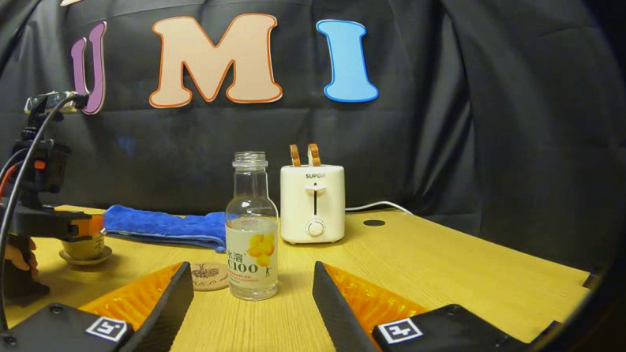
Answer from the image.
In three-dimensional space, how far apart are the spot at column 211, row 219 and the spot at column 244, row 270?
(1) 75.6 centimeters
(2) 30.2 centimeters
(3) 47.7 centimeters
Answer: (2) 30.2 centimeters
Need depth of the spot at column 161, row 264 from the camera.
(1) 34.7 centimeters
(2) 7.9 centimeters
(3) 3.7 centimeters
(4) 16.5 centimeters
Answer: (1) 34.7 centimeters
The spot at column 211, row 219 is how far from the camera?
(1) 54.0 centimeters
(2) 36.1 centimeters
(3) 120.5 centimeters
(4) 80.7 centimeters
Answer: (1) 54.0 centimeters
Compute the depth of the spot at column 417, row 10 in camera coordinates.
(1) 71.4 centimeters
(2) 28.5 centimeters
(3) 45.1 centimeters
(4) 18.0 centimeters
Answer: (1) 71.4 centimeters
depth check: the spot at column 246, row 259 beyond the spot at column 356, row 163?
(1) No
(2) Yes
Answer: (1) No
